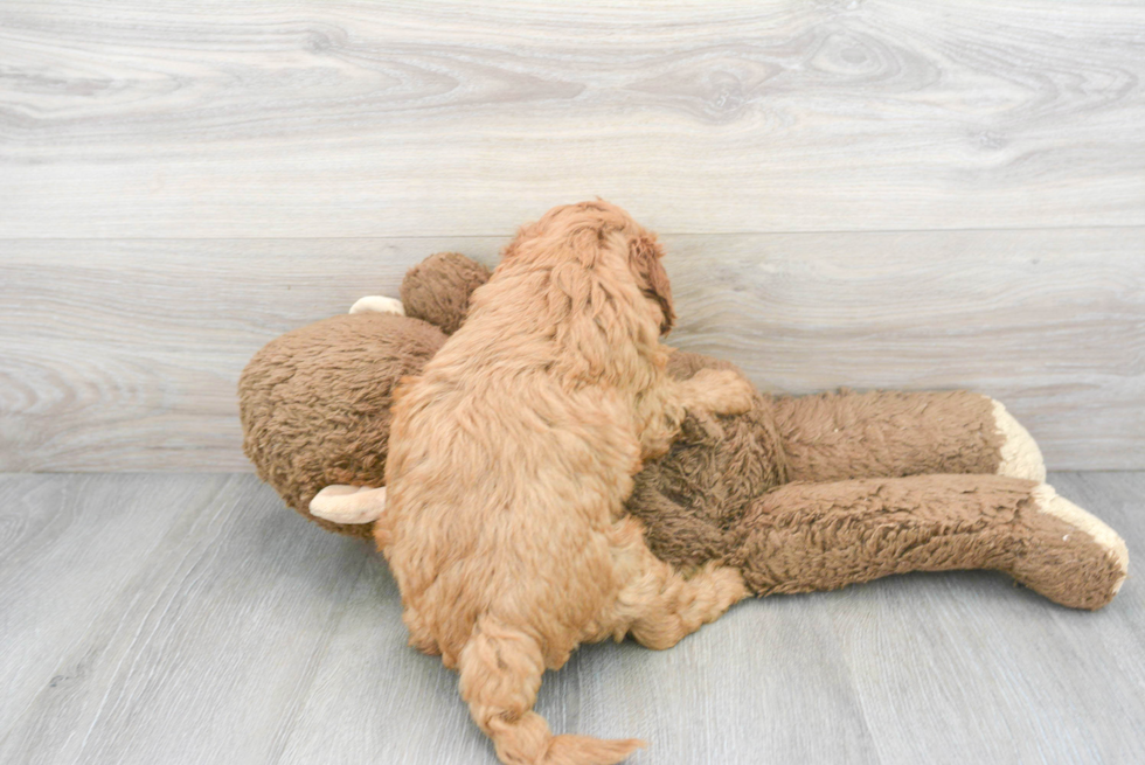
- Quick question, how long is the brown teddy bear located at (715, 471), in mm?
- 560 millimeters
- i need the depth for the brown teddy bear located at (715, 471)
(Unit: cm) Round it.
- 71 centimeters
